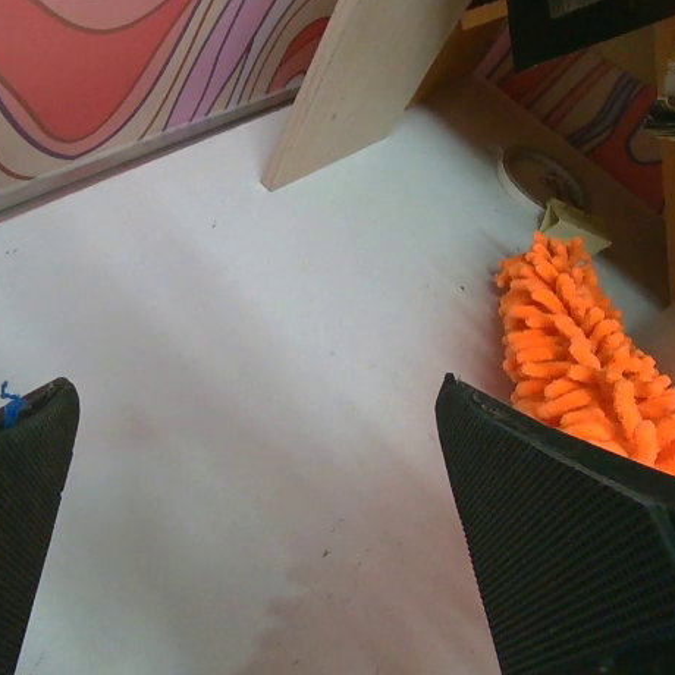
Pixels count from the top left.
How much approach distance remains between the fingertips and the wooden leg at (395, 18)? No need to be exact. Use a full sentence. Projected onto the approach axis, the distance from the fingertips to the wooden leg at (395, 18) comes to 26cm.
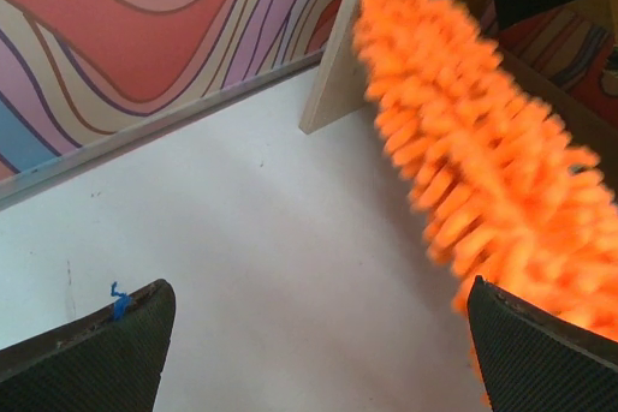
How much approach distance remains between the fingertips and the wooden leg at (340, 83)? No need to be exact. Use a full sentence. Projected onto the approach axis, the distance from the fingertips to the wooden leg at (340, 83) comes to 25cm.
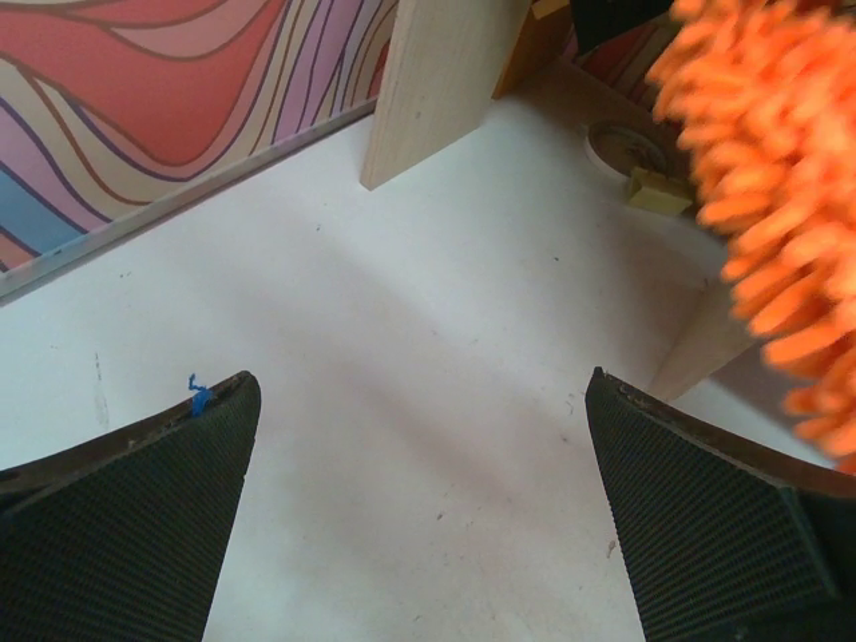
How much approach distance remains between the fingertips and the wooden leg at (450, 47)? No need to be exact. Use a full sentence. Projected onto the approach axis, the distance from the fingertips to the wooden leg at (450, 47) comes to 27cm.
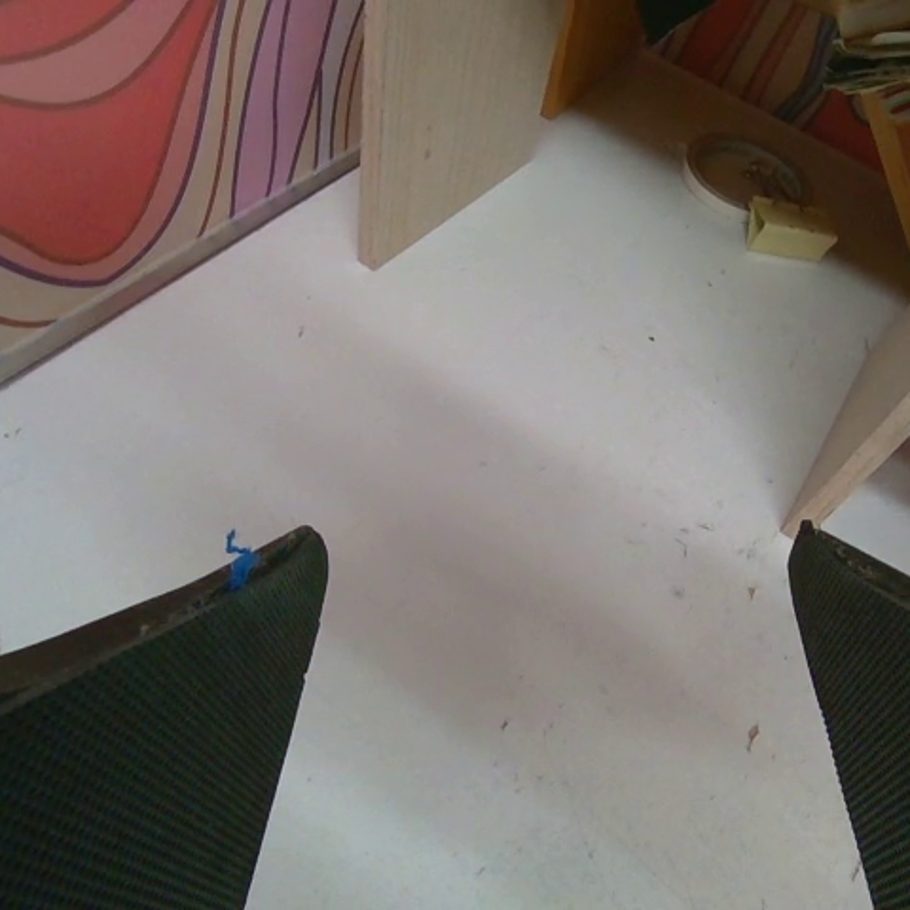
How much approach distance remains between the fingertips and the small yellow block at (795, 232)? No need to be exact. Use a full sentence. Projected onto the approach axis, the distance from the fingertips to the small yellow block at (795, 232) comes to 32cm.
